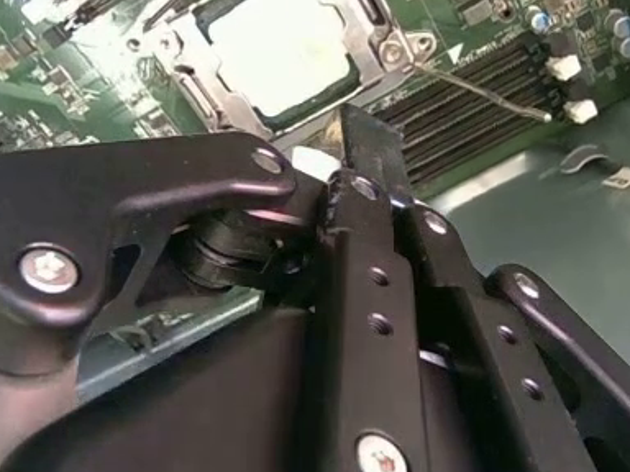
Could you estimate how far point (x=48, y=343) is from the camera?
6.8 cm

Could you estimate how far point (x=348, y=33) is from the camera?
23.5 cm

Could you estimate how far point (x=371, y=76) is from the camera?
24.5 cm

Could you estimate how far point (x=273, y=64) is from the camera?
24.0 cm

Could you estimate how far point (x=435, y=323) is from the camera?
10.6 cm

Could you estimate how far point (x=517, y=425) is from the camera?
7.8 cm

